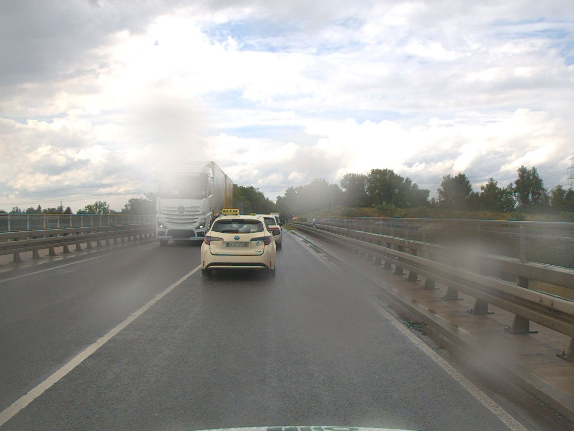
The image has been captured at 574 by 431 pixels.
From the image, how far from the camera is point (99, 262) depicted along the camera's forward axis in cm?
1749

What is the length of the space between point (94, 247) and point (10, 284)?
11744 millimetres

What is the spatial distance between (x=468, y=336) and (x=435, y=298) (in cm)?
270

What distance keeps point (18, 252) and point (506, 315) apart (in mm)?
12787

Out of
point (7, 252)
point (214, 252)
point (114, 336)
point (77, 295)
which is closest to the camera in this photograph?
point (114, 336)

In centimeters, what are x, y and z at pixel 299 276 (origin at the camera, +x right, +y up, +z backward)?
(28, -138, -1371)

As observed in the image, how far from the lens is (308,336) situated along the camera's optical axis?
7.29 meters

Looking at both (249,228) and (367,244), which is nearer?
(249,228)

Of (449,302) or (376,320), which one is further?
(449,302)

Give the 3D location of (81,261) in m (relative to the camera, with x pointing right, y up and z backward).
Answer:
(-6.33, -1.34, -17.84)

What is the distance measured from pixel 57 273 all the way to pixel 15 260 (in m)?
2.95

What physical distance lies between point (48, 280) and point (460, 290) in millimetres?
8593

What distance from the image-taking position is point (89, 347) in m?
6.49

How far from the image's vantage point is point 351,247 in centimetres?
2176

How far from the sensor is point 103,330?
294 inches

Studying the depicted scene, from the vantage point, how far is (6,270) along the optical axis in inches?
547

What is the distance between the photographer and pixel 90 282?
12.5 meters

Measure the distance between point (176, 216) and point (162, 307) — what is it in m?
19.2

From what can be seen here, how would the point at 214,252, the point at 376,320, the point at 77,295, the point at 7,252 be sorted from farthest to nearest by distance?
1. the point at 7,252
2. the point at 214,252
3. the point at 77,295
4. the point at 376,320

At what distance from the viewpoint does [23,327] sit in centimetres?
762

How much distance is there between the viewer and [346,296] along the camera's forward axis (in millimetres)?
10635

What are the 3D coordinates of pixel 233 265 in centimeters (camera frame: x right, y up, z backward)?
(-119, -105, -1281)

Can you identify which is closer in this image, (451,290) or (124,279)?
(451,290)
